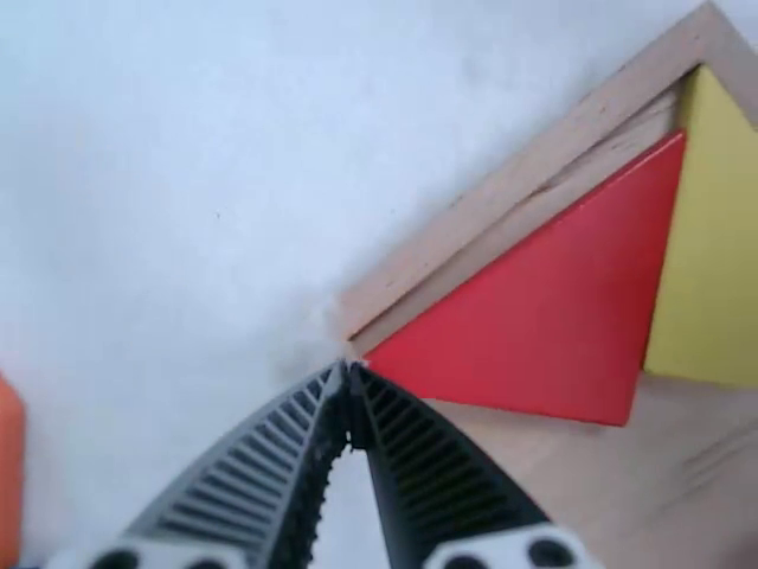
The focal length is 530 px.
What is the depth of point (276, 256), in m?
0.14
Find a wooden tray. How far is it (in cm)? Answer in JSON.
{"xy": [511, 190], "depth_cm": 13.0}
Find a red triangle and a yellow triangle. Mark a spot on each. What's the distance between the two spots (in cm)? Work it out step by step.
Red triangle: at (545, 332), depth ≈ 12.9 cm
Yellow triangle: at (711, 237), depth ≈ 12.4 cm
Difference in the image plane ≈ 4.3 cm
Depth difference = 12.9 − 12.4 = 0.5 cm
Straight-line distance = √(difference in the image plane² + depth difference²) = √(4.3² + 0.5²) = 4.3 cm
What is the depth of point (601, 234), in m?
0.13
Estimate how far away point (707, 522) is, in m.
0.14
